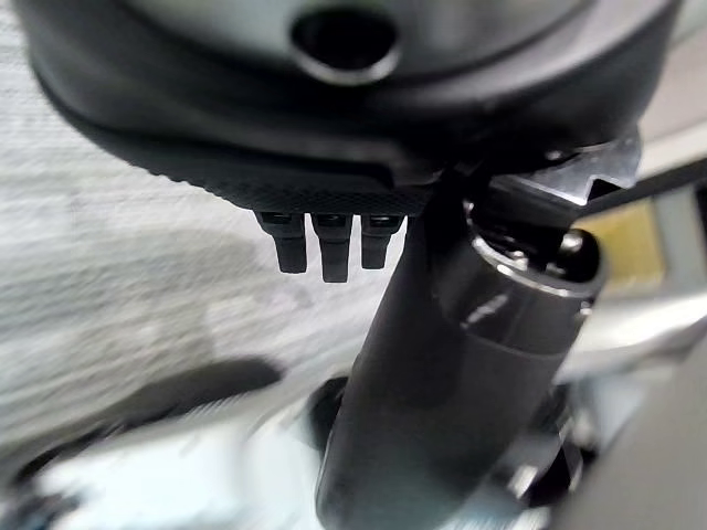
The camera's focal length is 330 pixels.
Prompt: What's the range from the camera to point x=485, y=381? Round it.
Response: About 7 centimetres

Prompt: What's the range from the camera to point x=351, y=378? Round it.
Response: About 9 centimetres

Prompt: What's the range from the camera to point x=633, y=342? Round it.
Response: About 18 centimetres

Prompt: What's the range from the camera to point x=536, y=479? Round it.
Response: About 14 centimetres

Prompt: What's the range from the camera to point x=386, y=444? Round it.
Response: About 8 centimetres

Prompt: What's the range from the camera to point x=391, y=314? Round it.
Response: About 7 centimetres

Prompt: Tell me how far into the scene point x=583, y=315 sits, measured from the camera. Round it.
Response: About 6 centimetres

